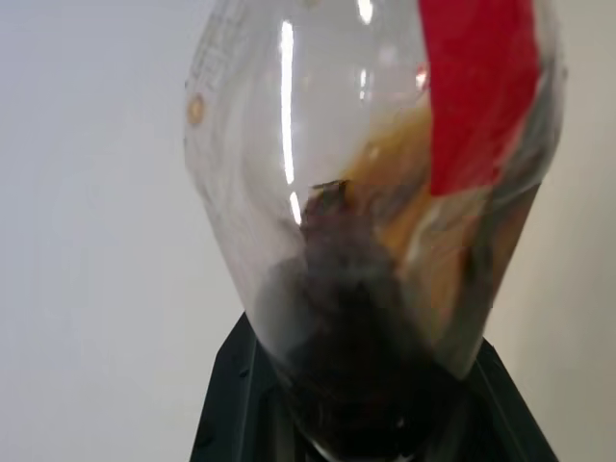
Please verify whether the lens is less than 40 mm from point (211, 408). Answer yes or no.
no
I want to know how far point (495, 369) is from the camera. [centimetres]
about 7.1 cm
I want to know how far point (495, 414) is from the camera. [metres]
about 0.062 m
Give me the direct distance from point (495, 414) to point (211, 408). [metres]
about 0.046 m
